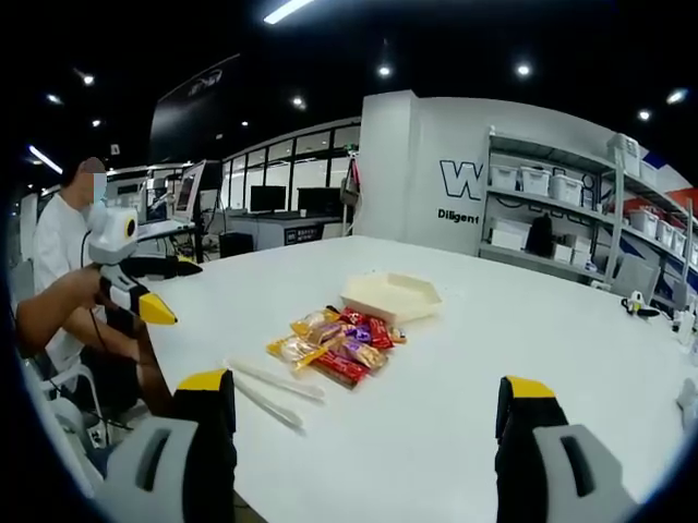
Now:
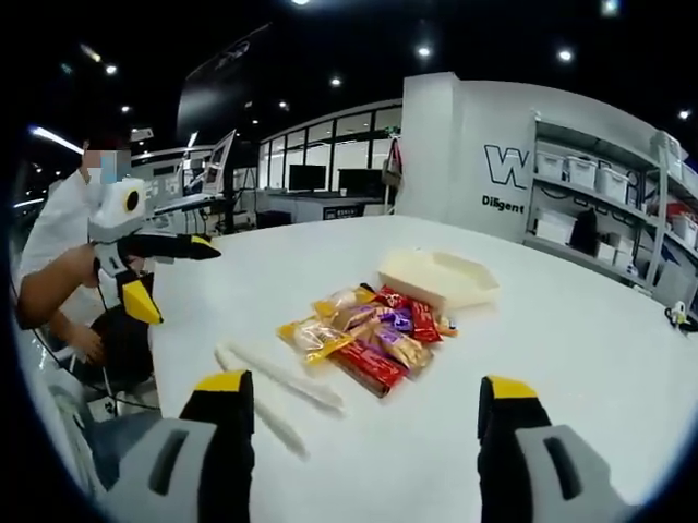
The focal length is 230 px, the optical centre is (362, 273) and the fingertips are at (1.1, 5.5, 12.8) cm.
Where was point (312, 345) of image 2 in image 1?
[296, 357]
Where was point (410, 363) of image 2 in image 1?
[370, 364]
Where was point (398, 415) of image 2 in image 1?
[364, 401]
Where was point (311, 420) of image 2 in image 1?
[303, 408]
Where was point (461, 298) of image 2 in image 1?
[409, 313]
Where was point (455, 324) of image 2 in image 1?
[405, 333]
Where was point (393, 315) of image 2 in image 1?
[355, 330]
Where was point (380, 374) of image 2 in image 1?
[348, 372]
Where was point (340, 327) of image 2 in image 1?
[315, 341]
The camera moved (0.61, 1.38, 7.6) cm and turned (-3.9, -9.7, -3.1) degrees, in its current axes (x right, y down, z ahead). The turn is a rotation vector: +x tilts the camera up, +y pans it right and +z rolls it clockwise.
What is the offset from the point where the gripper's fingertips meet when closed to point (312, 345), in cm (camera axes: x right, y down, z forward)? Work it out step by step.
Match in image 1: (296, 357)
Lens distortion: too large to triangulate
Estimated depth ≈ 20.7 cm
Right of the camera ≈ -4.8 cm
Down from the camera ≈ 6.9 cm
Offset = (right, down, depth) - fingertips = (-4.8, 6.9, 20.7) - (1.1, 5.5, 12.8) = (-5.9, 1.4, 7.9) cm
Would the fingertips close on that exact spot? no
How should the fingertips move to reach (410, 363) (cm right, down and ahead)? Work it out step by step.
Match in image 1: (370, 364)
Lens distortion: small
With the camera's turn undone = (370, 364) rotated by (3.9, 9.7, 3.1) degrees = (404, 349)
Disparity in y = 349 - 363 = -14 px
Pixels from centre = 349 - 273 = 76 px
Depth = (focal length · move down - pixels from centre · move ahead) / disparity = (230 · 1.38 - 76 · 7.6) / (-14) = (317.4 - 577.6) / (-14) = -260.2 / (-14) = 18.6 cm
Right of the camera ≈ 4.1 cm
Down from the camera ≈ 7.8 cm
Offset = (right, down, depth) - fingertips = (4.1, 7.8, 18.6) - (1.1, 5.5, 12.8) = (3.0, 2.3, 5.8) cm
Would the fingertips close on that exact spot? no
